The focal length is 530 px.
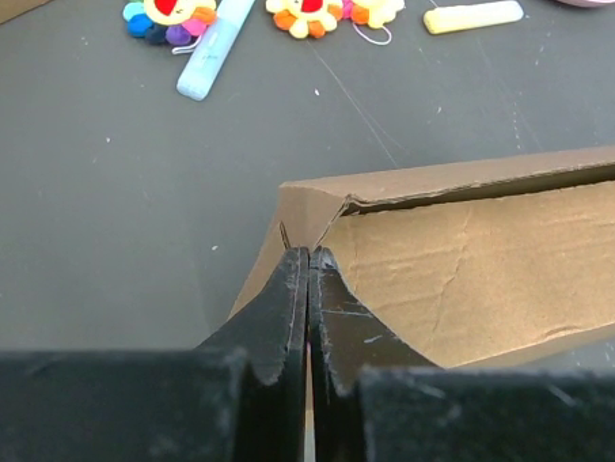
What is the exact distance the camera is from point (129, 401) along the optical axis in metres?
0.03

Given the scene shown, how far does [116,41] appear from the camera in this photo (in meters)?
0.39

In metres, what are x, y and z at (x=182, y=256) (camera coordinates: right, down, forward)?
(-0.082, 0.016, 0.352)

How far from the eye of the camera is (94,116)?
367 mm

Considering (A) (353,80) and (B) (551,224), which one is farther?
(A) (353,80)

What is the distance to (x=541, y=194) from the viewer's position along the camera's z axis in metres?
0.23

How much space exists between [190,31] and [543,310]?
323mm

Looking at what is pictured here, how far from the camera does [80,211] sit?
34.2 centimetres

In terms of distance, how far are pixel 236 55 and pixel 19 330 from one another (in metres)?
0.25

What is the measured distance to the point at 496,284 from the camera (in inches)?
7.71

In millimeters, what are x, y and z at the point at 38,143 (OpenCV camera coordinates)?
(-180, -59, 349)

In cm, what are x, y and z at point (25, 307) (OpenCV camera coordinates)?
(-16.6, 4.5, 31.4)

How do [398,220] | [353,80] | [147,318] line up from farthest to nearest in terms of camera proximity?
1. [353,80]
2. [147,318]
3. [398,220]

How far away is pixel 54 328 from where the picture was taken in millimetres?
315

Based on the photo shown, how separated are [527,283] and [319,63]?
0.30m

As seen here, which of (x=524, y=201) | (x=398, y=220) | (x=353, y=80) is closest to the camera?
(x=398, y=220)

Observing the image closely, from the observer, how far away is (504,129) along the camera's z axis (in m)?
0.48

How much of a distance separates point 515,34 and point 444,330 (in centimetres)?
45.2

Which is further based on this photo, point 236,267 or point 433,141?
point 433,141

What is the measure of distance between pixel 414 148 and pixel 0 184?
307 mm

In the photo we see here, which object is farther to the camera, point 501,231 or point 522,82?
point 522,82

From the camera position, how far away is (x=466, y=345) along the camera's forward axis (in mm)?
180

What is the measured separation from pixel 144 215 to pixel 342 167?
0.15 m
